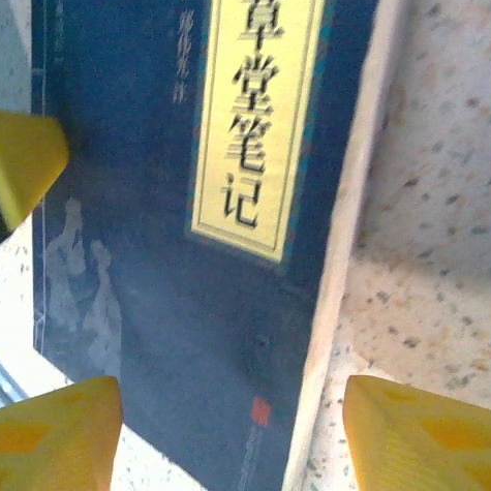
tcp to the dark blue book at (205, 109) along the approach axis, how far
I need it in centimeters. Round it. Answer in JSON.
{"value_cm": 4}
